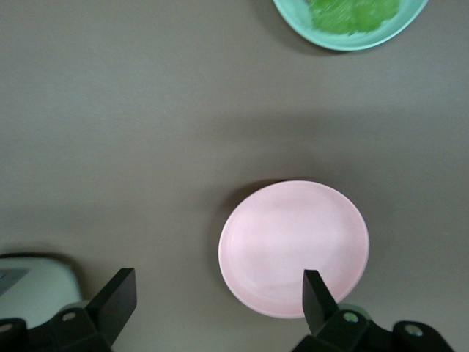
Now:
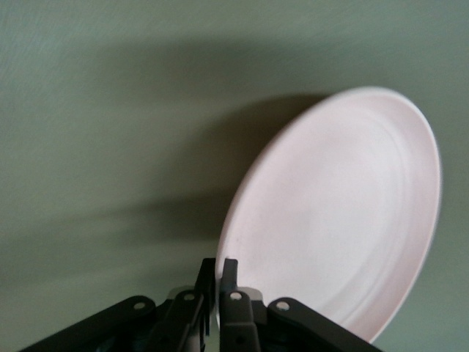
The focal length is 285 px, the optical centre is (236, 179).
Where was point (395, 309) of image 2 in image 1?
[356, 280]
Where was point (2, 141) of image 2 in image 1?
[164, 165]
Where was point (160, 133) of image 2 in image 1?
[230, 167]
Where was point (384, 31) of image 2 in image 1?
[344, 124]
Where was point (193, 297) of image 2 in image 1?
on the gripper
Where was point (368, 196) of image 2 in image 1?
[338, 209]
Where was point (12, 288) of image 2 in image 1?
[151, 236]
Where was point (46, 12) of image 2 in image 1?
[192, 116]
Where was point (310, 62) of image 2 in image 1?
[304, 137]
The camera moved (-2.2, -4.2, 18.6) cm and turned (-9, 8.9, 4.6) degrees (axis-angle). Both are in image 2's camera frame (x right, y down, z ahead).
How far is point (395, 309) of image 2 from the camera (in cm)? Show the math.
Same point in image 1: (356, 280)
Lens distortion: small
Without the rotation = (356, 280) rotated by (9, -8.9, -4.6) degrees = (308, 221)
Parallax in y = 221 − 309 = -88 px
Pixels from centre = 221 − 179 = 42 px
Depth = (focal length × move down − pixels from centre × move ahead) ÷ parallax = (285 × (-4.2) − 42 × 18.6) ÷ (-88) = (-1197 − 781.2) ÷ (-88) = -1978.2 ÷ (-88) = 22.5 cm
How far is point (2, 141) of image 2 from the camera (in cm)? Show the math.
Same point in image 1: (164, 165)
Lens distortion: small
Without the rotation = (164, 165) rotated by (9, -8.9, -4.6) degrees = (110, 126)
Parallax in x = 110 − 2 = 108 px
Pixels from centre = 110 − 236 = -126 px
Depth = (focal length × move right − pixels from centre × move ahead) ÷ parallax = (285 × (-2.2) − (-126) × 18.6) ÷ 108 = (-627 − (-2343.6)) ÷ 108 = 1716.6 ÷ 108 = 15.9 cm
